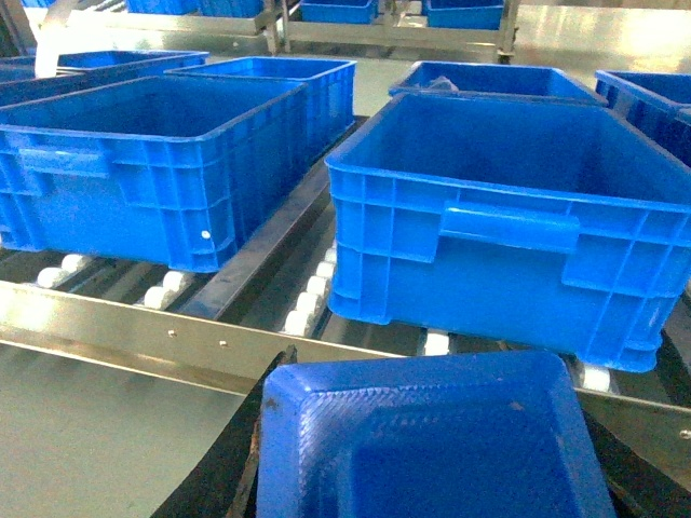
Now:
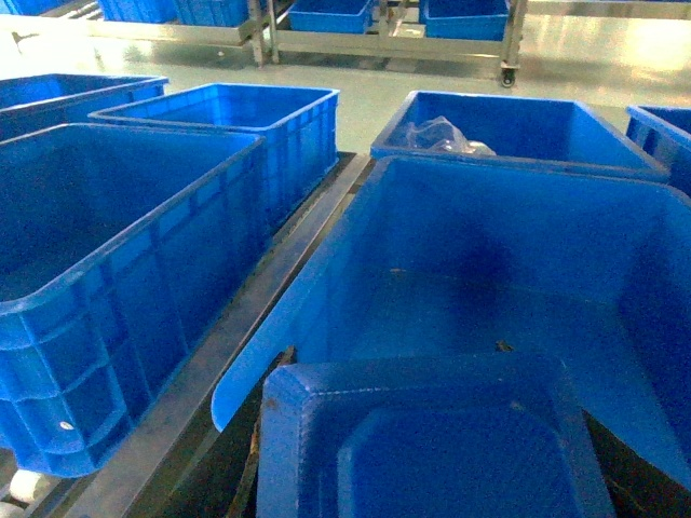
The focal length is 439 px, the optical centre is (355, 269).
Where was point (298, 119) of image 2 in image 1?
[327, 77]
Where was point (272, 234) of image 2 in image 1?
[309, 165]
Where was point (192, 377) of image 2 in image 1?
[270, 230]
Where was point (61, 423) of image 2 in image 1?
[202, 232]
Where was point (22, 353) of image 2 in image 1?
[192, 172]
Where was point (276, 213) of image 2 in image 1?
[311, 150]
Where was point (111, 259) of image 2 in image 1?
[234, 130]
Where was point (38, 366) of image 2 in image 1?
[198, 185]
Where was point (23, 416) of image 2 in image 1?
[183, 222]
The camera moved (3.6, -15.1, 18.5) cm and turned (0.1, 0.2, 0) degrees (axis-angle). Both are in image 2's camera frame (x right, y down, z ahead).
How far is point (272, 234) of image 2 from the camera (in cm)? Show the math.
Same point in image 1: (309, 165)
Lens distortion: small
Corrected for the turn = (309, 165) rotated by (-0.1, -0.2, 0) degrees = (307, 166)
Disparity in y = 166 - 234 = -68 px
Pixels from centre = 166 - 269 = -103 px
Depth = (focal length * move down - pixels from centre * move ahead) / disparity = (439 * (-15.1) - (-103) * 18.5) / (-68) = (-6628.9 - (-1905.5)) / (-68) = -4723.4 / (-68) = 69.5 cm
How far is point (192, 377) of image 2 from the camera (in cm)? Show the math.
Same point in image 1: (270, 230)
Lens distortion: small
Corrected for the turn = (270, 230) rotated by (-0.1, -0.2, 0) degrees = (268, 231)
Disparity in y = 231 - 377 = -146 px
Pixels from centre = 231 - 269 = -38 px
Depth = (focal length * move down - pixels from centre * move ahead) / disparity = (439 * (-15.1) - (-38) * 18.5) / (-146) = (-6628.9 - (-703)) / (-146) = -5925.9 / (-146) = 40.6 cm
